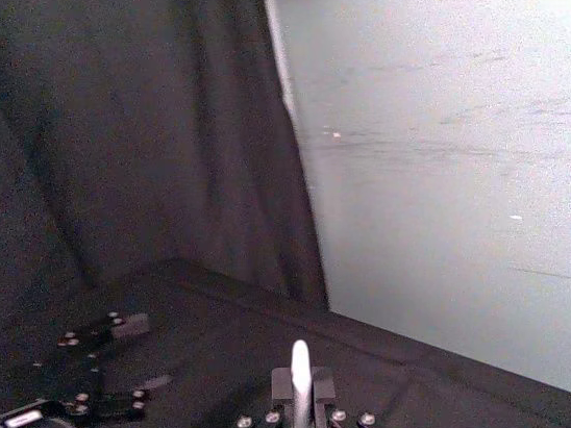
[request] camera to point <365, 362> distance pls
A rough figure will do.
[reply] ~454 mm
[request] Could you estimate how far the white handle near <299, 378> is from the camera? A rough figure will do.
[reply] ~141 mm
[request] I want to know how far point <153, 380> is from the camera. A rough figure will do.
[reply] ~335 mm
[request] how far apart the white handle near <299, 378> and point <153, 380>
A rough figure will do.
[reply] ~240 mm
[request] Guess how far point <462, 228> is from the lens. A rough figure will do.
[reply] ~707 mm
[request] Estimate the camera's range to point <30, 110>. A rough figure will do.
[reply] ~656 mm
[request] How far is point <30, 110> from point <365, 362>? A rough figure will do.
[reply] ~637 mm
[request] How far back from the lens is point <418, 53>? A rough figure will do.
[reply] ~653 mm
